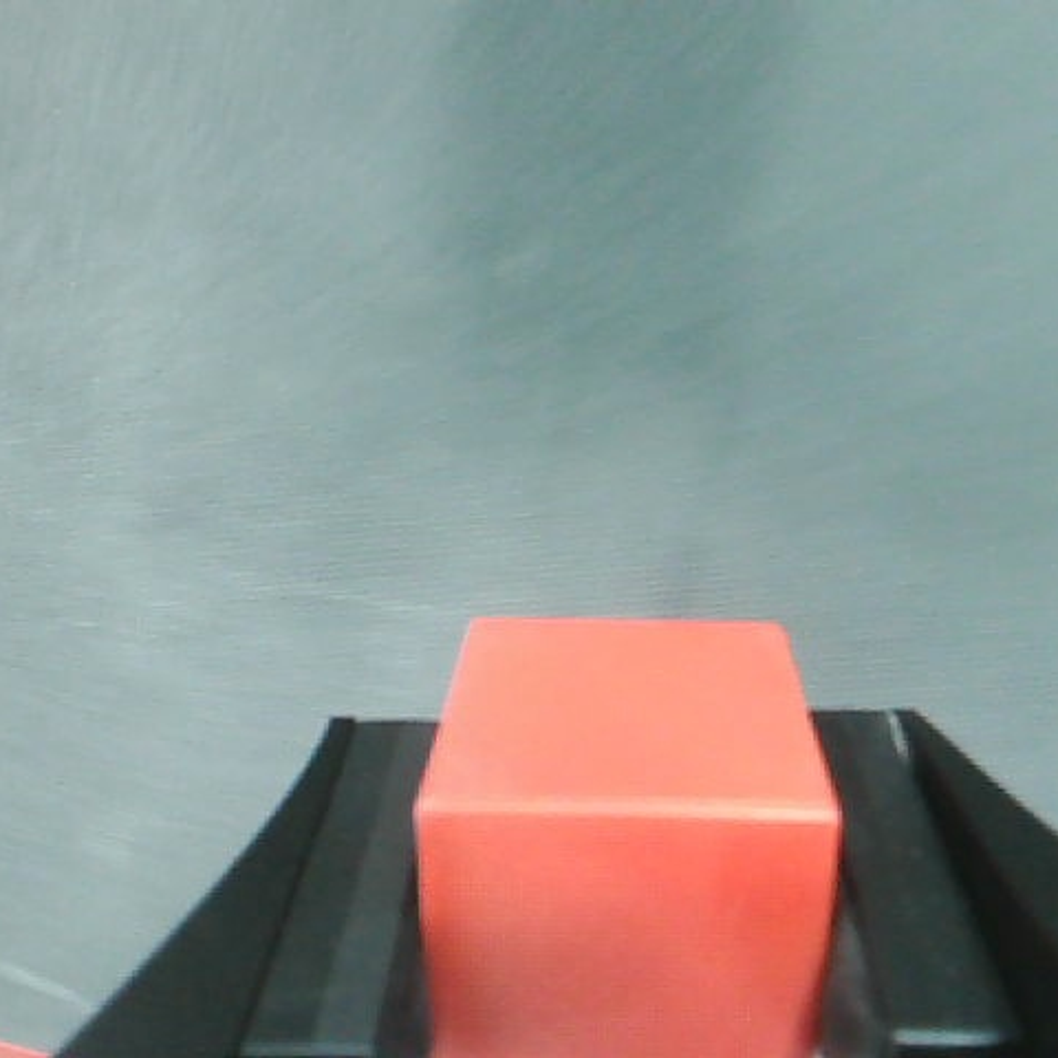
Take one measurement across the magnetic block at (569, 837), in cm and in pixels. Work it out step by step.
Physical span ≈ 3.6 cm
Endpoints: (417, 837), (840, 837)
Apparent span = 840 − 417 = 423 px
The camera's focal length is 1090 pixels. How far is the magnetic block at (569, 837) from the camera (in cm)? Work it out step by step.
Depth = focal length × physical span / apparent span = 1090 × 3.6 / 423 = 9.3 cm
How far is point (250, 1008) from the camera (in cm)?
7.3
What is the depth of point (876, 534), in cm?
21.9
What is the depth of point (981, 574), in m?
0.219
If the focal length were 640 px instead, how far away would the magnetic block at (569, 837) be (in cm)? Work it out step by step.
Depth = focal length × physical span / apparent span = 640 × 3.6 / 423 = 5.4 cm
